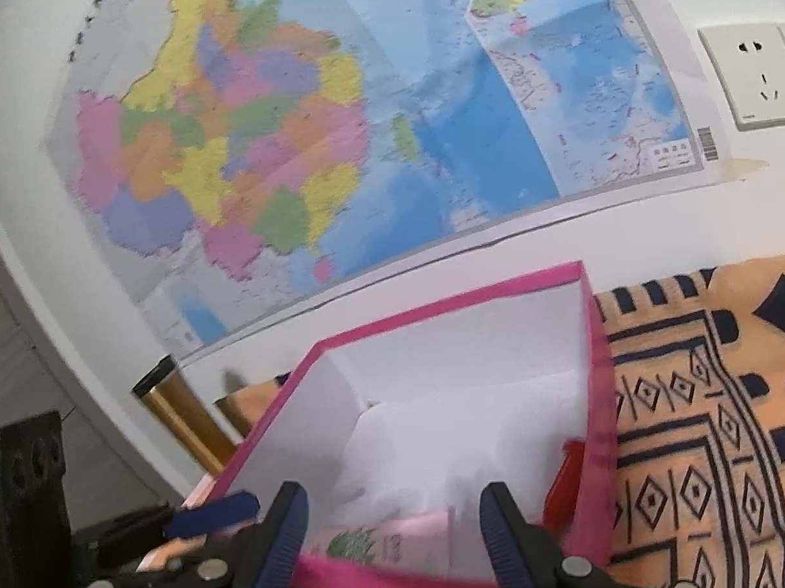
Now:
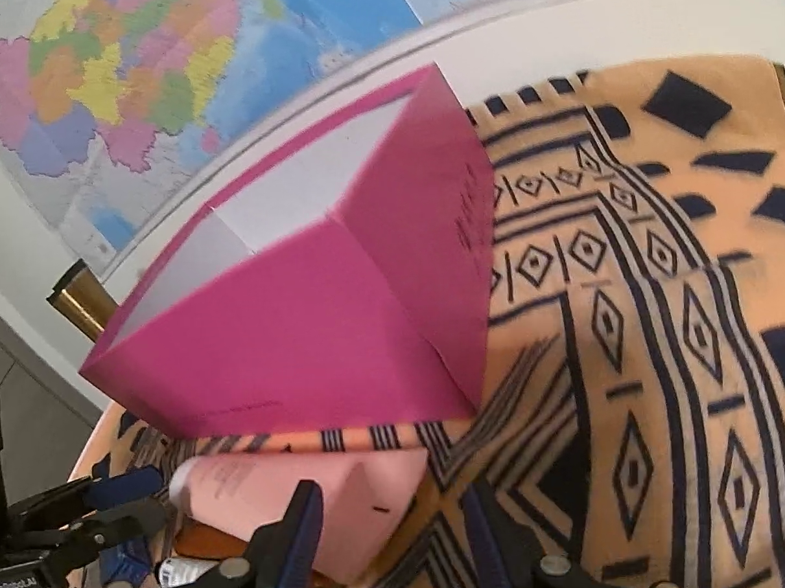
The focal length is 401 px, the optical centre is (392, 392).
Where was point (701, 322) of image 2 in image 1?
[769, 583]
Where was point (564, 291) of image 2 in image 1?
[673, 539]
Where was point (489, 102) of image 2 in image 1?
[618, 293]
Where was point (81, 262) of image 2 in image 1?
[170, 359]
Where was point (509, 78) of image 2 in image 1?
[639, 272]
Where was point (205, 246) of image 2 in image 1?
[317, 390]
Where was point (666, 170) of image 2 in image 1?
[765, 390]
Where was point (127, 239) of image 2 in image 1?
[217, 337]
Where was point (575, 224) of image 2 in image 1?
[688, 458]
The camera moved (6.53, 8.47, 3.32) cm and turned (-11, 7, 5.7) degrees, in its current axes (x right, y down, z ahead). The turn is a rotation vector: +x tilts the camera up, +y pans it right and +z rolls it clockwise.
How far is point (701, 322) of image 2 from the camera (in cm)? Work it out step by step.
Match in image 1: (769, 583)
Lens distortion: too large to triangulate
Depth by eye ≈ 12.8 cm
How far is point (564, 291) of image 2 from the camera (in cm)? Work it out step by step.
Match in image 1: (673, 539)
Lens distortion: too large to triangulate
Depth by eye ≈ 18.3 cm
